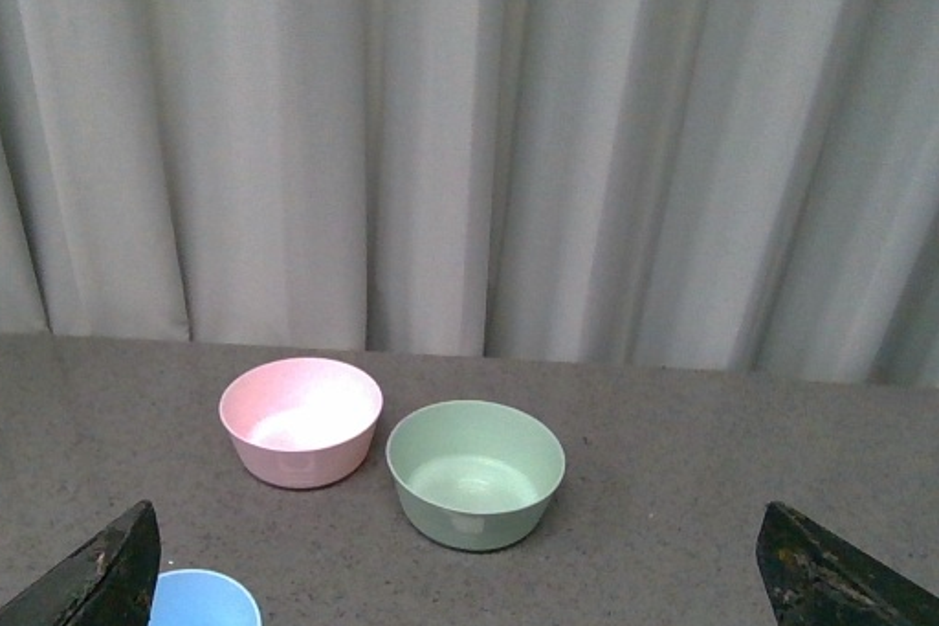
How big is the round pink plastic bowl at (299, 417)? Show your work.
Actual span ≈ 11.3 cm
Edges: (222, 423), (375, 423)
Apparent span = 375 - 222 = 153 px
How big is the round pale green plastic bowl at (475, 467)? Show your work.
Actual span ≈ 11.3 cm
Edges: (393, 475), (562, 475)
Apparent span = 562 - 393 = 169 px
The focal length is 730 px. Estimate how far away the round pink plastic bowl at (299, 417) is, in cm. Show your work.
Distance from the camera = focal length · actual span / apparent span = 730 · 11.3 / 153 = 53.9 cm
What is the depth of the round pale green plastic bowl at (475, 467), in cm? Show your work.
Distance from the camera = focal length · actual span / apparent span = 730 · 11.3 / 169 = 48.8 cm
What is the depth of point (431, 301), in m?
0.679
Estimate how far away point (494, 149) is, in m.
0.597
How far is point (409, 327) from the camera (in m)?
0.706
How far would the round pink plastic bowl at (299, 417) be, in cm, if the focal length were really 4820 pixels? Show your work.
Distance from the camera = focal length · actual span / apparent span = 4820 · 11.3 / 153 = 356.0 cm
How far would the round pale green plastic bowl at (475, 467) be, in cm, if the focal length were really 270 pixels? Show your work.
Distance from the camera = focal length · actual span / apparent span = 270 · 11.3 / 169 = 18.1 cm
